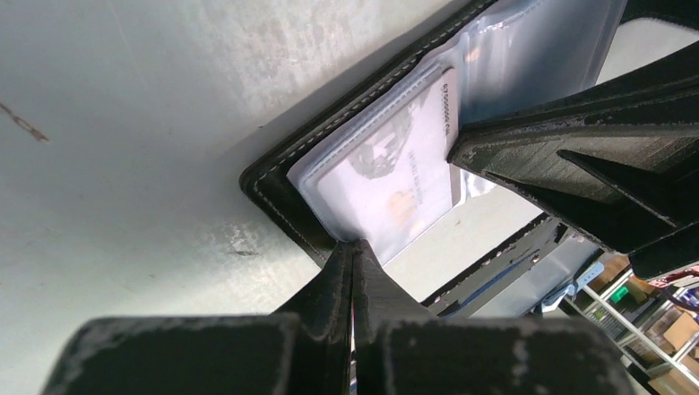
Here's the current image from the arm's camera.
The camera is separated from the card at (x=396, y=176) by 5.1 inches.
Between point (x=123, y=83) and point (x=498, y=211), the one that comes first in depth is point (x=123, y=83).
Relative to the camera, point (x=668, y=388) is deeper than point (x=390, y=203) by 130.0 inches.
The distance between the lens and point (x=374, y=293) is 3.5 inches.
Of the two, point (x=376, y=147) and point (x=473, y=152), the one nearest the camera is point (x=376, y=147).
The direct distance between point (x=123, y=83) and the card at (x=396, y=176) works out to 3.3 inches.
